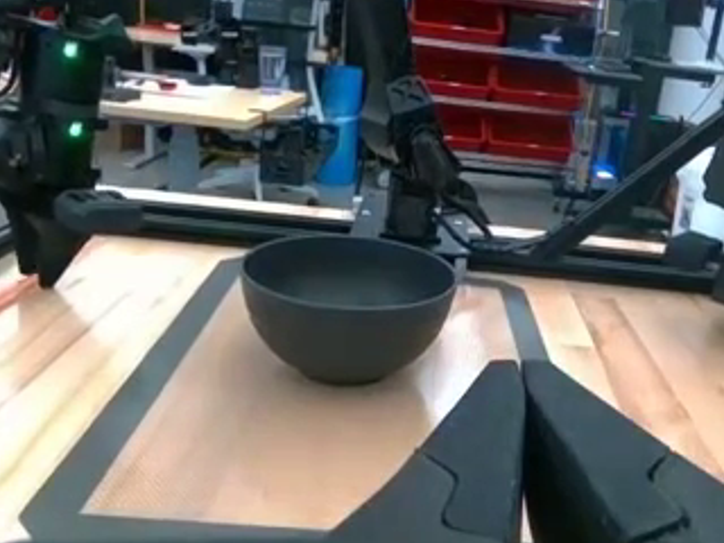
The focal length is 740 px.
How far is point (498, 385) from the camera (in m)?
0.095
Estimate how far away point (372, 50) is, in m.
0.681
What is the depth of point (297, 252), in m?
0.586
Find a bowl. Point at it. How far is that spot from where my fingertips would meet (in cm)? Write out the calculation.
Where the fingertips would meet: pixel (526, 402), depth ~ 11.0 cm
Bowl: pixel (374, 329), depth ~ 46.5 cm
Ahead = object depth - fingertip depth = 46.5 - 11.0 = 35.5 cm
Right of the fingertips ~ -6.3 cm
Down from the fingertips ~ 1.6 cm
Distance = sqrt(ahead**2 + right**2 + down**2) = sqrt(35.5**2 + (-6.3)**2 + 1.6**2) = 36.1 cm
